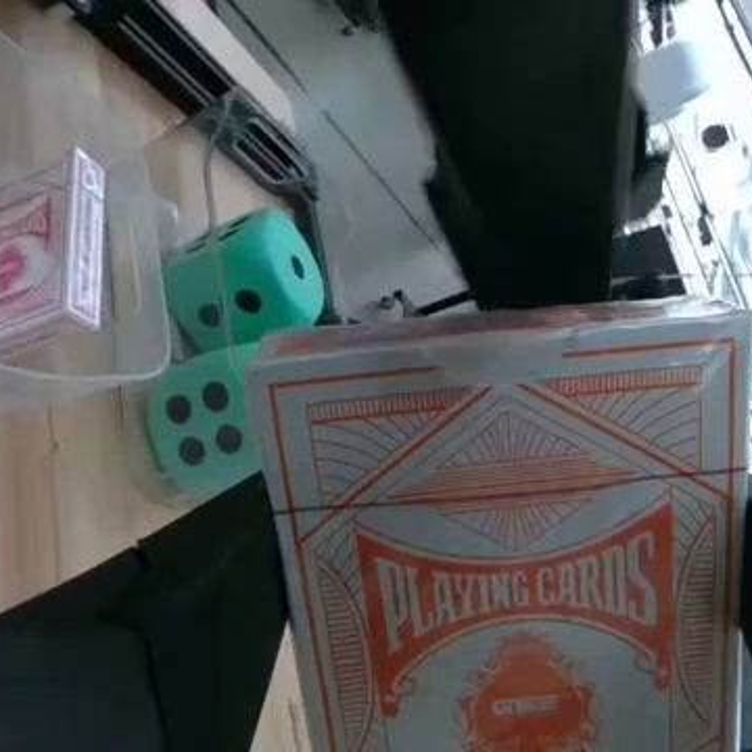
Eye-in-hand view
sideways offset the pack near <506, 554> vs gripper
Roughly 0.2cm left for the pack near <506, 554>.

